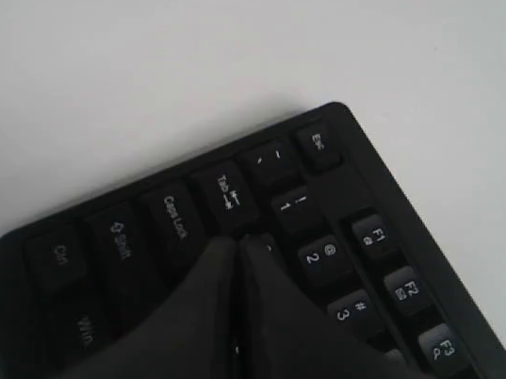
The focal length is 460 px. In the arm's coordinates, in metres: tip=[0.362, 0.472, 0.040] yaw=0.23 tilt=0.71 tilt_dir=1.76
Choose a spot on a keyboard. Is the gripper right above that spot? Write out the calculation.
Keyboard: pixel (76, 277)
Going straight down, the gripper lands at: (226, 305)
Gap right in the image ≈ -0.048 m
Gap up in the image ≈ 0.006 m
Image right, in the arm's axes = (cos(yaw), sin(yaw)) = (cos(0.23), sin(0.23)) = (0.974, 0.228)
Image up, in the arm's axes = (-sin(yaw), cos(yaw)) = (-0.228, 0.974)
Move = gap right × image right + gap up × image up = -0.048 × (0.974, 0.228) + 0.006 × (-0.228, 0.974) = (-0.048, -0.005) m
New position = tip + move = (0.362, 0.472) + (-0.048, -0.005) = (0.314, 0.467) m
Length of the move = √((-0.048)² + (-0.005)²) = 0.048 m
Lined up (within 0.02 m)? 0.048 ≥ 0.02, so no
